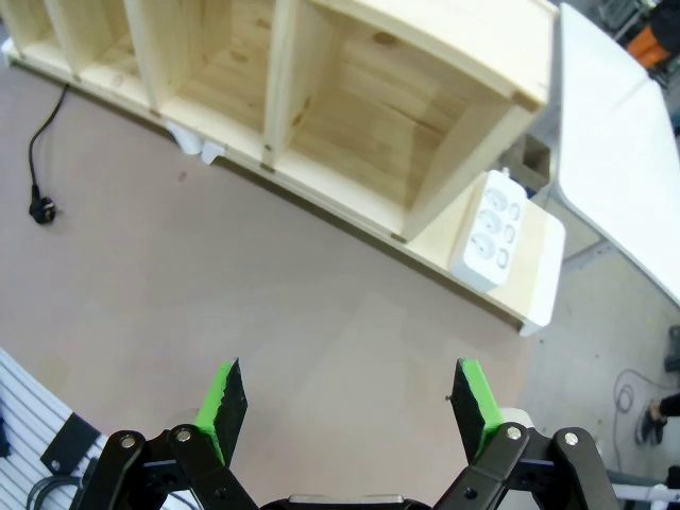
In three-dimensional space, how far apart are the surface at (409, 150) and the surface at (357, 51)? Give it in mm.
158

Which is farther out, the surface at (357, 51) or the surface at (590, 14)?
surface at (590, 14)

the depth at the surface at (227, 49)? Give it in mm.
522

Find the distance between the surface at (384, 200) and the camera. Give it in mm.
491

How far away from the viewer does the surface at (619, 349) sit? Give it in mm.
1731

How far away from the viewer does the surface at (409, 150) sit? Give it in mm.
527

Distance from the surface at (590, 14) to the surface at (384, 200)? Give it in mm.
5210

